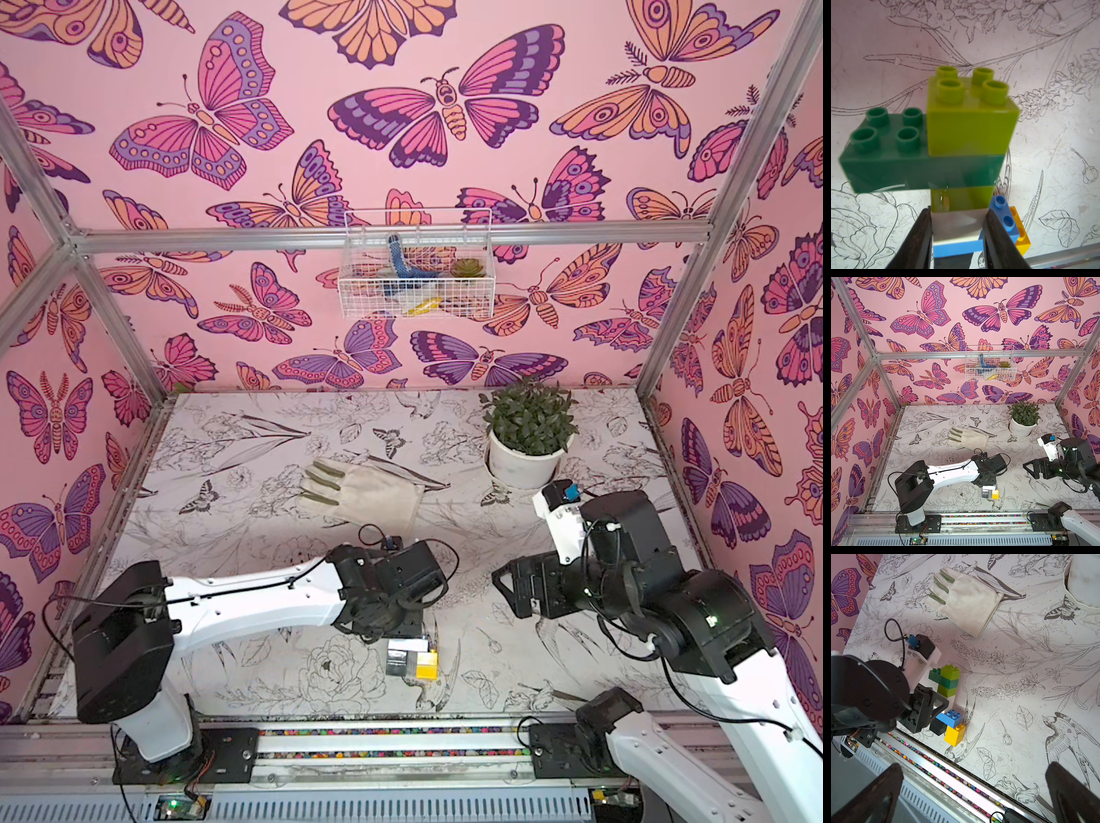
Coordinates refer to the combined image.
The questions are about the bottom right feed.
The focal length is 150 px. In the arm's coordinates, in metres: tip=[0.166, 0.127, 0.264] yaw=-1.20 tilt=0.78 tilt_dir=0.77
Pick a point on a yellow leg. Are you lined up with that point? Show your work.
Yellow leg: at (954, 735)
Spot straight below the gripper: (1017, 739)
Offset right in the picture ≈ -0.138 m
Offset up in the picture ≈ 0.006 m
Picture right, in the arm's axes = (cos(yaw), sin(yaw)) = (cos(-1.20), sin(-1.20)) = (0.362, -0.932)
Picture up, in the arm's axes = (-sin(yaw), cos(yaw)) = (0.932, 0.362)
Move = offset right * picture right + offset up * picture up = -0.138 * (0.362, -0.932) + 0.006 * (0.932, 0.362) = (-0.044, 0.131) m
Target = tip + move = (0.166, 0.127) + (-0.044, 0.131) = (0.122, 0.258) m
Distance to move = sqrt((-0.044)^2 + 0.131^2) = 0.138 m
Lined up (within 0.02 m)? 0.138 >= 0.02, so no
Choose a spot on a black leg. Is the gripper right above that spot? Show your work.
Black leg: at (937, 727)
Spot straight below the gripper: (1017, 739)
Offset right in the picture ≈ -0.185 m
Offset up in the picture ≈ 0.024 m
Picture right, in the arm's axes = (cos(yaw), sin(yaw)) = (cos(-1.20), sin(-1.20)) = (0.362, -0.932)
Picture up, in the arm's axes = (-sin(yaw), cos(yaw)) = (0.932, 0.362)
Move = offset right * picture right + offset up * picture up = -0.185 * (0.362, -0.932) + 0.024 * (0.932, 0.362) = (-0.045, 0.181) m
Target = tip + move = (0.166, 0.127) + (-0.045, 0.181) = (0.121, 0.308) m
Distance to move = sqrt((-0.045)^2 + 0.181^2) = 0.187 m
Lined up (within 0.02 m)? 0.187 >= 0.02, so no
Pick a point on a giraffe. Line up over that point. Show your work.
Giraffe: at (947, 684)
Spot straight below the gripper: (1017, 739)
Offset right in the picture ≈ -0.144 m
Offset up in the picture ≈ 0.114 m
Picture right, in the arm's axes = (cos(yaw), sin(yaw)) = (cos(-1.20), sin(-1.20)) = (0.362, -0.932)
Picture up, in the arm's axes = (-sin(yaw), cos(yaw)) = (0.932, 0.362)
Move = offset right * picture right + offset up * picture up = -0.144 * (0.362, -0.932) + 0.114 * (0.932, 0.362) = (0.054, 0.175) m
Target = tip + move = (0.166, 0.127) + (0.054, 0.175) = (0.220, 0.302) m
Distance to move = sqrt(0.054^2 + 0.175^2) = 0.183 m
Lined up before the move (within 0.02 m)? 0.183 >= 0.02, so no
